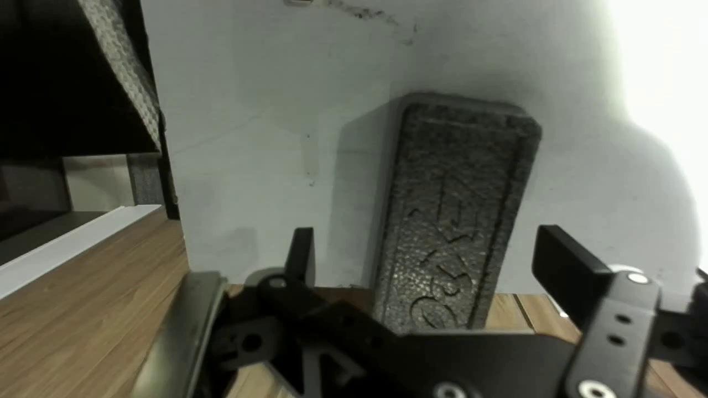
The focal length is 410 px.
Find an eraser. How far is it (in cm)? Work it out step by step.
Pixel: (459, 182)
Edges: (385, 206), (511, 231)
Apparent span = √((511 − 385)² + (231 − 206)²) = 128 px
Actual span ≈ 5.2 cm
Distance = focal length × actual span ÷ apparent span = 410 × 5.2 ÷ 128 = 16.7 cm
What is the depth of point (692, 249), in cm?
18.7
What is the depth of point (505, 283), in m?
0.202
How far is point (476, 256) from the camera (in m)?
0.172
